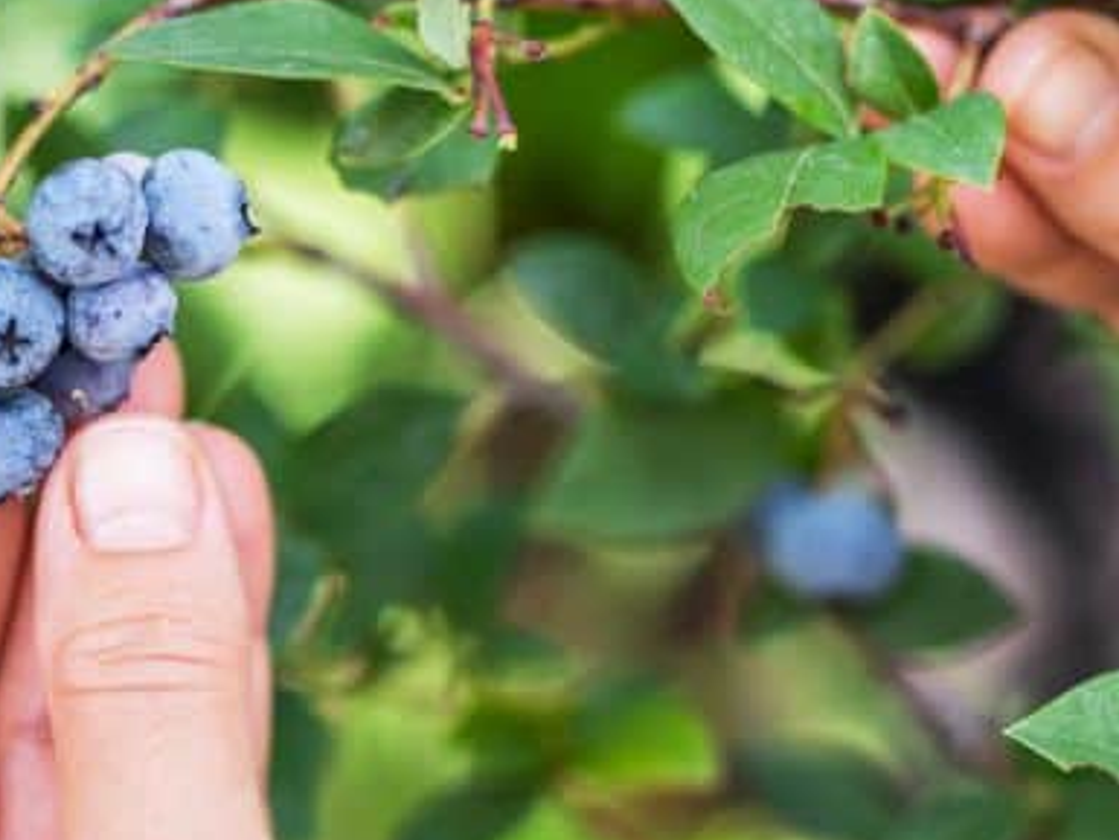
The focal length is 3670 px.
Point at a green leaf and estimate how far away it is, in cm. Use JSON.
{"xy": [280, 45], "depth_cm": 38.4}
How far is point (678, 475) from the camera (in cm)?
51.5
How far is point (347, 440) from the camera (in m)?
0.500
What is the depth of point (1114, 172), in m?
0.425
